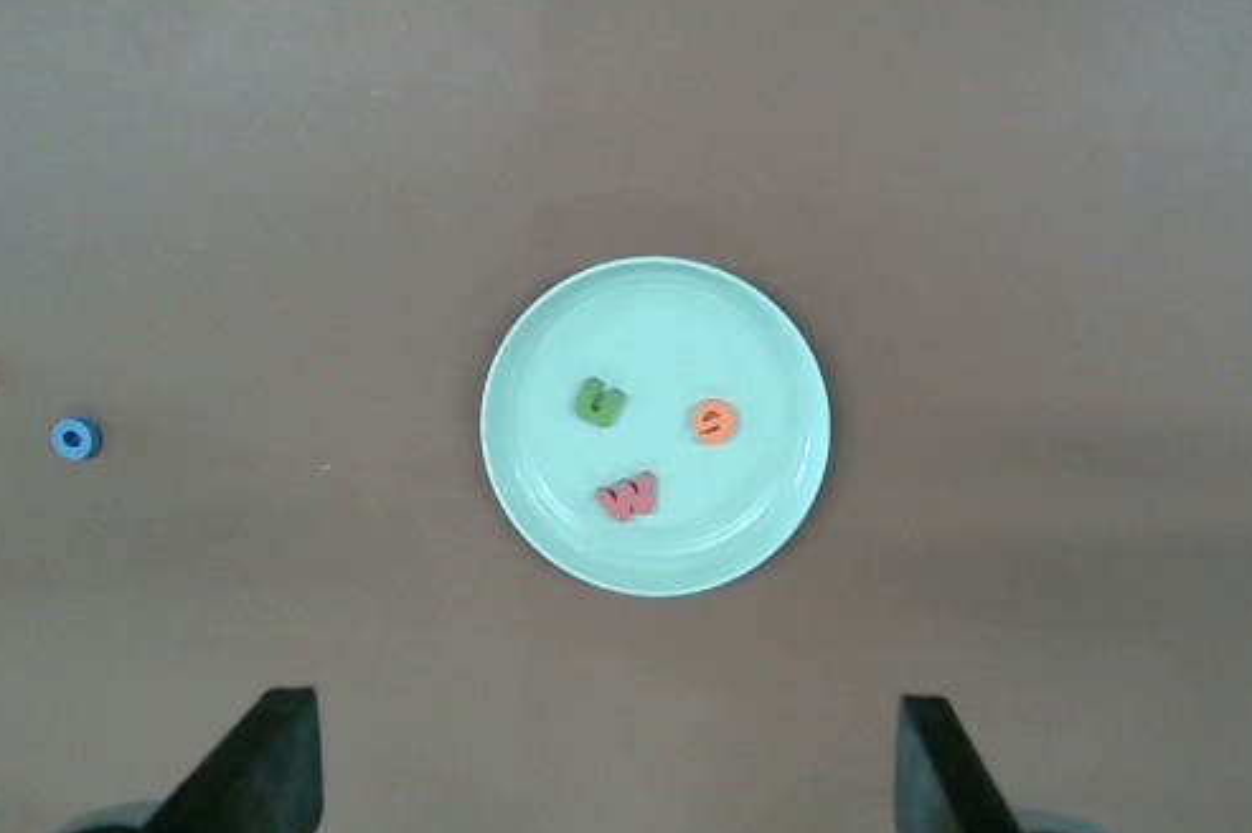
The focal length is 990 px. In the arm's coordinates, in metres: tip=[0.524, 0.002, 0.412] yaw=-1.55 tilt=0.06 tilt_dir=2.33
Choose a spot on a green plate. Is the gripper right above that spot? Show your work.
Green plate: at (740, 331)
Where the gripper would land: (686, 353)
Gap right in the picture ≈ 0.031 m
Gap up in the picture ≈ 0.013 m
Picture right, in the arm's axes = (cos(yaw), sin(yaw)) = (cos(-1.55), sin(-1.55)) = (0.021, -1.000)
Picture up, in the arm's axes = (-sin(yaw), cos(yaw)) = (1.000, 0.021)
Move = gap right × picture right + gap up × picture up = 0.031 × (0.021, -1.000) + 0.013 × (1.000, 0.021) = (0.014, -0.031) m
Goal = tip + move = (0.524, 0.002) + (0.014, -0.031) = (0.538, -0.029) m
Length of the move = √(0.014² + (-0.031)²) = 0.034 m
Lined up (within 0.02 m)? 0.034 ≥ 0.02, so no
